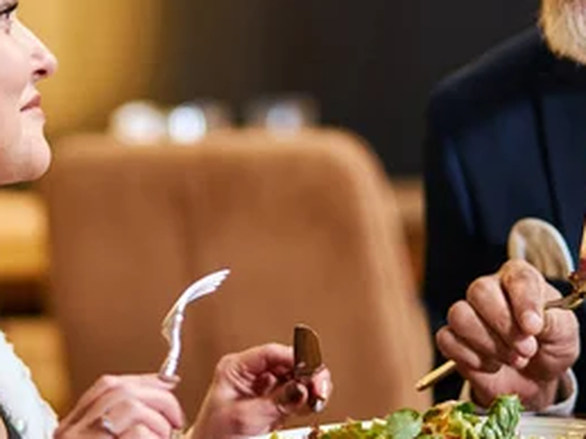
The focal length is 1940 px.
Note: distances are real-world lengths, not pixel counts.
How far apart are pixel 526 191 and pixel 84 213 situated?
56.9 inches

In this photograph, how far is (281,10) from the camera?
281 inches

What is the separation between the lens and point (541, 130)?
86.6 inches

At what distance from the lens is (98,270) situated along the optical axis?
3541mm

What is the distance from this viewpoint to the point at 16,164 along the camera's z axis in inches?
72.7

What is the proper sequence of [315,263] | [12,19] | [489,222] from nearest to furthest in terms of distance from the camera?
[12,19] → [489,222] → [315,263]

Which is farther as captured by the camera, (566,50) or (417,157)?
(417,157)

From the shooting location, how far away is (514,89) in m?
2.24

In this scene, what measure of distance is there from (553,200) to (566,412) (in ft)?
1.43

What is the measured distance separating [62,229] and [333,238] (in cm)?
50

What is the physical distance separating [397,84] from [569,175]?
4898 mm

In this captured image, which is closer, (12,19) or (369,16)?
(12,19)

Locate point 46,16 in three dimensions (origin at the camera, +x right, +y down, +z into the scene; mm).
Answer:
(-939, -772, 7348)

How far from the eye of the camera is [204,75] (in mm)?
7247

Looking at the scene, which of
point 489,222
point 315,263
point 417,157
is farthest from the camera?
point 417,157

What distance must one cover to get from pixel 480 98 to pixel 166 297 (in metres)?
1.40

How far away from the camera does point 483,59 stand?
7.54 ft

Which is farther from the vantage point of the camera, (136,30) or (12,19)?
(136,30)

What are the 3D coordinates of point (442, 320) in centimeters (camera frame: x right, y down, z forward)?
(17, 12, 226)

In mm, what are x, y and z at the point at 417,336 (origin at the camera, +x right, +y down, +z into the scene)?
(225, 211, 3540)

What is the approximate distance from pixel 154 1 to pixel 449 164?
5110 millimetres

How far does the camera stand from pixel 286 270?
3476 millimetres

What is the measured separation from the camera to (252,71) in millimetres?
7193
